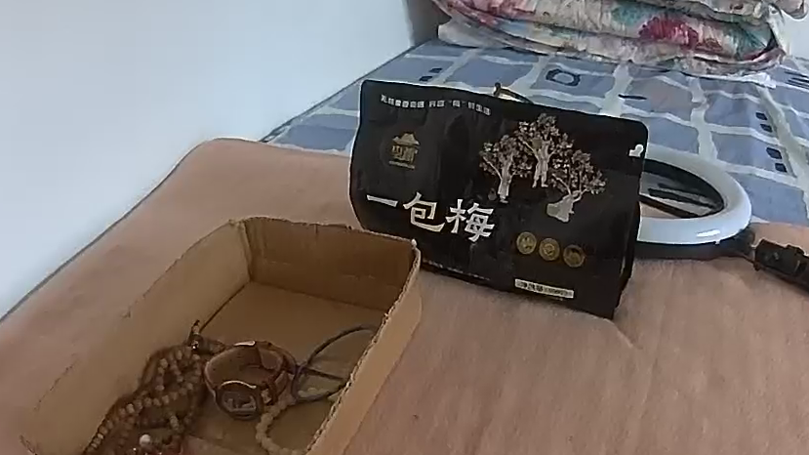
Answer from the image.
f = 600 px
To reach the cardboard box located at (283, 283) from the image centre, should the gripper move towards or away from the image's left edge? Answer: towards
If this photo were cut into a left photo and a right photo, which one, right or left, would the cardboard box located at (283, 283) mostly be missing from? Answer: right
